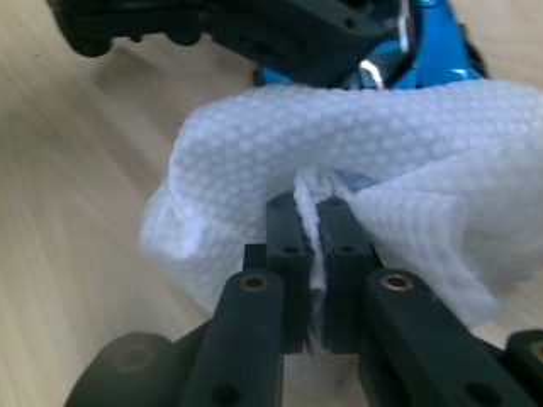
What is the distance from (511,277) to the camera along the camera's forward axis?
0.283 ft

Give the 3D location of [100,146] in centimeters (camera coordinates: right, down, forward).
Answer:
(-7.7, -2.6, 16.6)

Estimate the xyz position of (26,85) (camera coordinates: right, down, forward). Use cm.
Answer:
(-13.6, -6.5, 20.3)

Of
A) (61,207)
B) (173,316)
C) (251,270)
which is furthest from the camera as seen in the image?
(61,207)

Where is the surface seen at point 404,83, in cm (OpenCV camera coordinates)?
(4.0, -3.6, 11.1)

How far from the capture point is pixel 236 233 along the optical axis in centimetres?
9.6

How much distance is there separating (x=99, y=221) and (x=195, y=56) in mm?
88

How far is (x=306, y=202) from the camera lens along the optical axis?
9.3 cm

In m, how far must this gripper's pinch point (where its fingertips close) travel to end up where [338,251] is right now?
0.039

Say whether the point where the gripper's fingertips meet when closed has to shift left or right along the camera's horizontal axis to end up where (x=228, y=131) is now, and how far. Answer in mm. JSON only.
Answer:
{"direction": "left", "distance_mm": 19}

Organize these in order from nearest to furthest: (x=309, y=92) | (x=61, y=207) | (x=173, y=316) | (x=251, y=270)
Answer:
(x=251, y=270) < (x=309, y=92) < (x=173, y=316) < (x=61, y=207)

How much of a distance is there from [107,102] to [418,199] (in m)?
0.155

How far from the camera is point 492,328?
0.085 metres

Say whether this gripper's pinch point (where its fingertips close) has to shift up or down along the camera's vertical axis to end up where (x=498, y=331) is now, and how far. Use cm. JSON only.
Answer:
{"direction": "down", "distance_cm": 2.1}

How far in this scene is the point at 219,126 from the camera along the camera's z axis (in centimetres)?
8.8

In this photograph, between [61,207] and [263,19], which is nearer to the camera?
[263,19]

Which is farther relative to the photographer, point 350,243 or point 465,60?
point 465,60

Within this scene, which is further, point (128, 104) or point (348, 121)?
point (128, 104)

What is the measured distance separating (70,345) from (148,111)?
0.101 m

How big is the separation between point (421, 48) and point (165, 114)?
10.7 cm

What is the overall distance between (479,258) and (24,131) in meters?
0.207

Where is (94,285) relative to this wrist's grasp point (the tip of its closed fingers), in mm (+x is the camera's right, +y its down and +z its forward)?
(-74, 22, 23)

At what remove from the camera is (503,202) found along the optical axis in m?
0.076

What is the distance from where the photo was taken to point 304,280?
0.074 meters

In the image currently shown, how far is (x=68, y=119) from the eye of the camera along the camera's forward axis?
180 mm

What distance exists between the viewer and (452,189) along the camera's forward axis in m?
0.080

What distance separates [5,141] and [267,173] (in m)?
0.165
